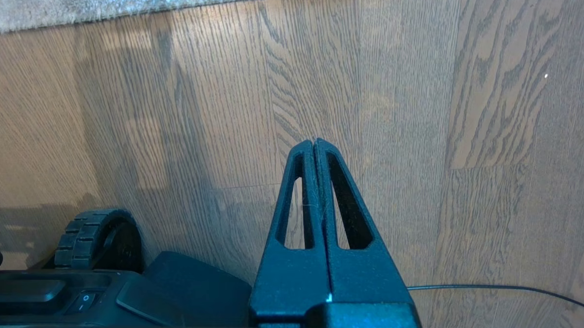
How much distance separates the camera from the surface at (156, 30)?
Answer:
42 cm
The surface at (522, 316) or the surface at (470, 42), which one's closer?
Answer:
the surface at (470, 42)
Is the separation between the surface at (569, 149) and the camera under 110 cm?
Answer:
yes
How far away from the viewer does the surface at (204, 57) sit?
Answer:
43 cm
